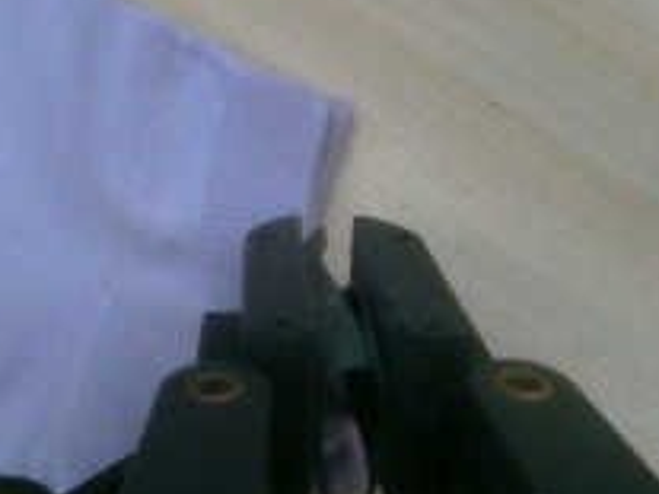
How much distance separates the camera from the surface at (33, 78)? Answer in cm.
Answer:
13.5 centimeters.
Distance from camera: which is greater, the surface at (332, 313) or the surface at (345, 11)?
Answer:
The surface at (345, 11).
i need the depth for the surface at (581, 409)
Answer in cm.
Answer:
6.5 centimeters.
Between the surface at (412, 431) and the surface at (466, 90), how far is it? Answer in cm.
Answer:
7.7 centimeters.
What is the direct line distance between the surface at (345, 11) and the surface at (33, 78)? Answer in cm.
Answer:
6.4 centimeters.
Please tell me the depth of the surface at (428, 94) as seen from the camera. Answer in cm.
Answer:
13.0 centimeters.
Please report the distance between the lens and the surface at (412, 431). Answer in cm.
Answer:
7.2 centimeters.
